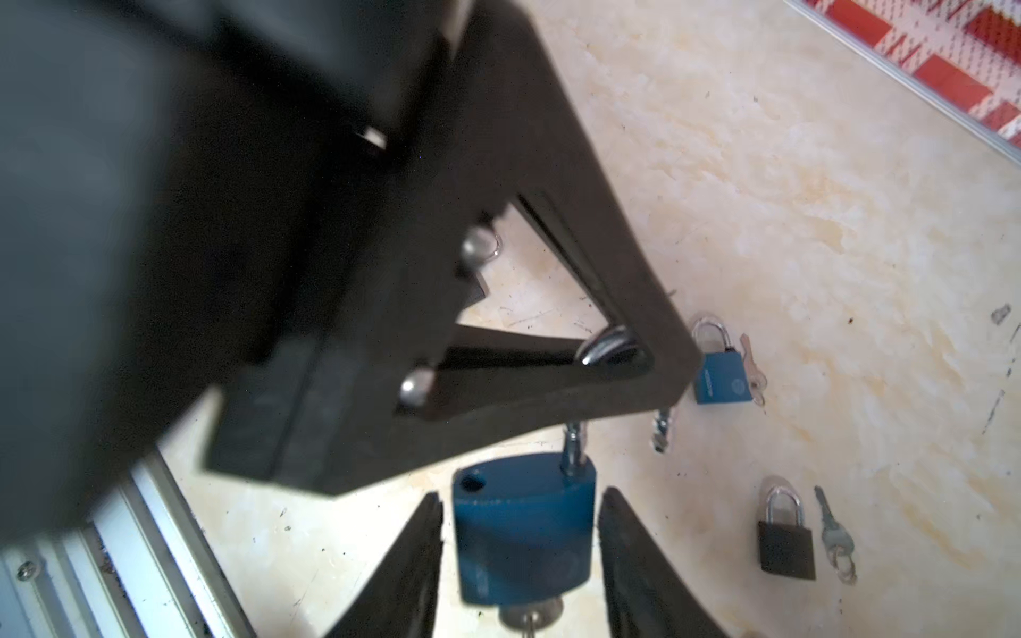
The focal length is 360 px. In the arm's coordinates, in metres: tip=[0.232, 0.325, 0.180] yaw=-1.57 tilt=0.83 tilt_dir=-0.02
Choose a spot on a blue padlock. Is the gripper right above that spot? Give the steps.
Blue padlock: at (522, 506)
Where the gripper would land: (513, 516)
Gap right in the picture ≈ 0.002 m
Gap up in the picture ≈ 0.003 m
Picture right, in the arm's axes = (cos(yaw), sin(yaw)) = (cos(-1.57), sin(-1.57)) = (0.001, -1.000)
Picture up, in the arm's axes = (-sin(yaw), cos(yaw)) = (1.000, 0.001)
Move = gap right · picture right + gap up · picture up = 0.002 · (0.001, -1.000) + 0.003 · (1.000, 0.001) = (0.003, -0.002) m
Target = tip + move = (0.232, 0.325) + (0.003, -0.002) = (0.235, 0.323) m
Length of the move = √(0.003² + (-0.002)²) = 0.004 m
Lined up (within 0.02 m)? 0.004 < 0.02, so yes
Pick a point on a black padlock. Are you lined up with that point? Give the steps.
Black padlock: at (785, 550)
Where the gripper would land: (513, 516)
Gap right in the picture ≈ 0.180 m
Gap up in the picture ≈ -0.042 m
Picture right, in the arm's axes = (cos(yaw), sin(yaw)) = (cos(-1.57), sin(-1.57)) = (0.001, -1.000)
Picture up, in the arm's axes = (-sin(yaw), cos(yaw)) = (1.000, 0.001)
Move = gap right · picture right + gap up · picture up = 0.180 · (0.001, -1.000) + (-0.042) · (1.000, 0.001) = (-0.042, -0.180) m
Target = tip + move = (0.232, 0.325) + (-0.042, -0.180) = (0.190, 0.145) m
Length of the move = √((-0.042)² + (-0.180)²) = 0.185 m
Lined up (within 0.02 m)? 0.185 ≥ 0.02, so no
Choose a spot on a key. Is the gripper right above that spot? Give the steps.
Key: at (756, 379)
Where the gripper would land: (513, 516)
Gap right in the picture ≈ 0.190 m
Gap up in the picture ≈ 0.063 m
Picture right, in the arm's axes = (cos(yaw), sin(yaw)) = (cos(-1.57), sin(-1.57)) = (0.001, -1.000)
Picture up, in the arm's axes = (-sin(yaw), cos(yaw)) = (1.000, 0.001)
Move = gap right · picture right + gap up · picture up = 0.190 · (0.001, -1.000) + 0.063 · (1.000, 0.001) = (0.063, -0.190) m
Target = tip + move = (0.232, 0.325) + (0.063, -0.190) = (0.295, 0.135) m
Length of the move = √(0.063² + (-0.190)²) = 0.200 m
Lined up (within 0.02 m)? 0.200 ≥ 0.02, so no
